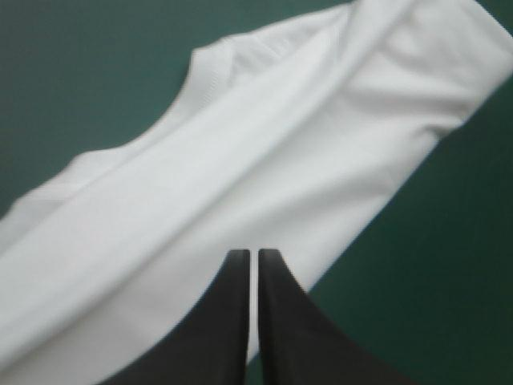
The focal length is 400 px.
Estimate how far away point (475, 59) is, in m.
0.357
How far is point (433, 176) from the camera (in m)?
0.319
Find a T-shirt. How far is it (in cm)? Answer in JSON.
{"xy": [240, 160], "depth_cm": 25.9}
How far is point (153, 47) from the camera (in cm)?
27.0
